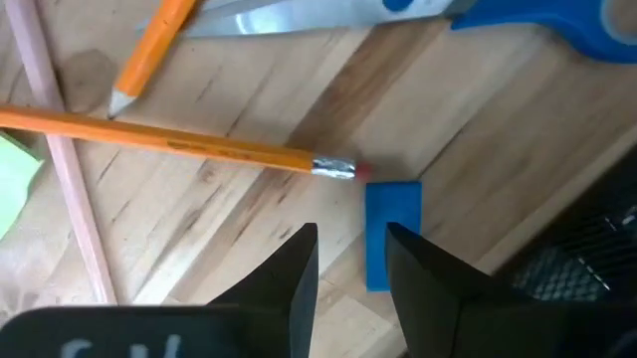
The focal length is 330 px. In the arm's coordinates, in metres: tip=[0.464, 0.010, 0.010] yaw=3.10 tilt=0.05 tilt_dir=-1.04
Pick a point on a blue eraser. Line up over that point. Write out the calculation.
Blue eraser: pixel (383, 209)
Where the gripper would land: (352, 221)
Offset right in the picture ≈ 0.011 m
Offset up in the picture ≈ 0.007 m
Picture right, in the arm's axes = (cos(yaw), sin(yaw)) = (cos(3.10), sin(3.10)) = (-0.999, 0.042)
Picture up, in the arm's axes = (-sin(yaw), cos(yaw)) = (-0.042, -0.999)
Move = offset right · picture right + offset up · picture up = 0.011 · (-0.999, 0.042) + 0.007 · (-0.042, -0.999) = (-0.011, -0.007) m
Target = tip + move = (0.464, 0.010) + (-0.011, -0.007) = (0.453, 0.003) m
Length of the move = √((-0.011)² + (-0.007)²) = 0.013 m
Lined up to begin with (within 0.02 m)? 0.013 < 0.02, so yes
